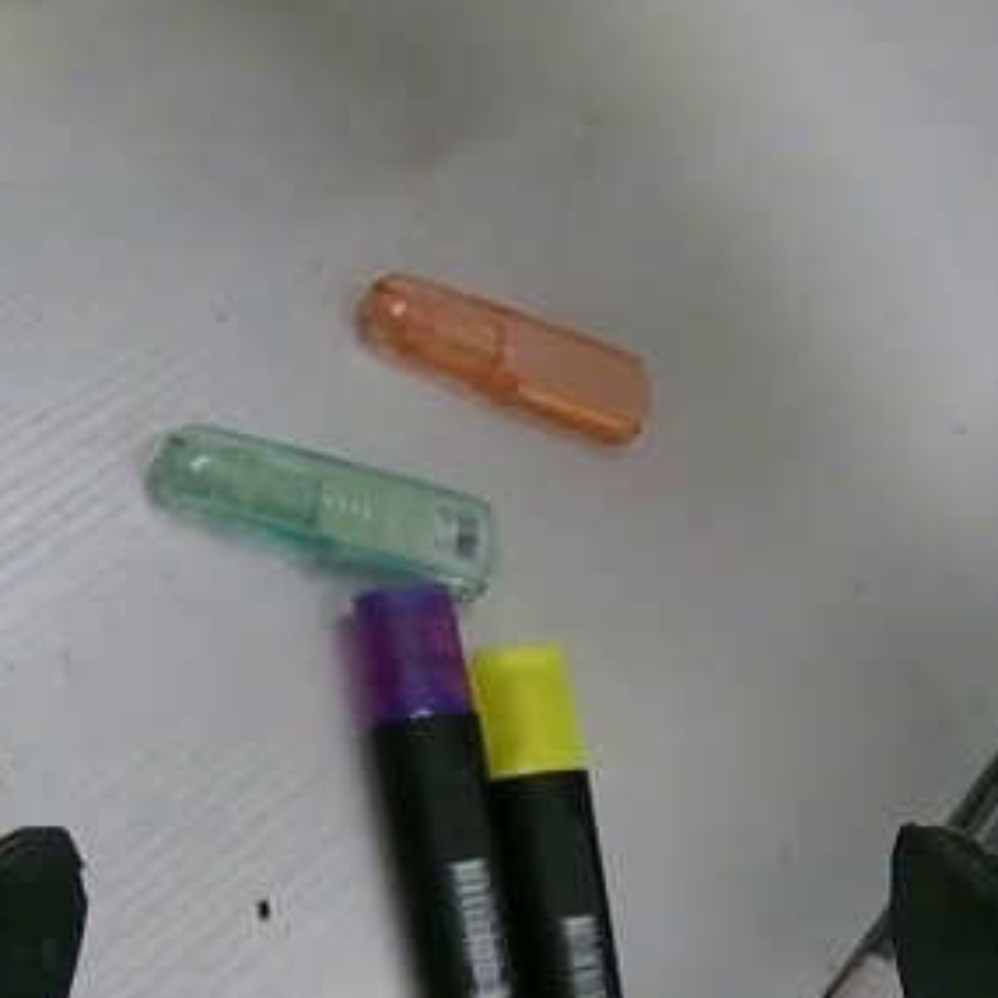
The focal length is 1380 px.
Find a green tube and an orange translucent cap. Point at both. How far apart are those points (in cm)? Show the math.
Green tube: pixel (358, 520), depth ~ 32.8 cm
Orange translucent cap: pixel (555, 372), depth ~ 37.2 cm
Difference across the image ~ 6.6 cm
Depth difference = 37.2 - 32.8 = 4.4 cm
Distance = sqrt(difference across the image**2 + depth difference**2) = sqrt(6.6**2 + 4.4**2) = 7.9 cm
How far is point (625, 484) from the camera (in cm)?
39.1
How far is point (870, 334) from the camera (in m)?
0.468
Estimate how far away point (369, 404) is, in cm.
35.3
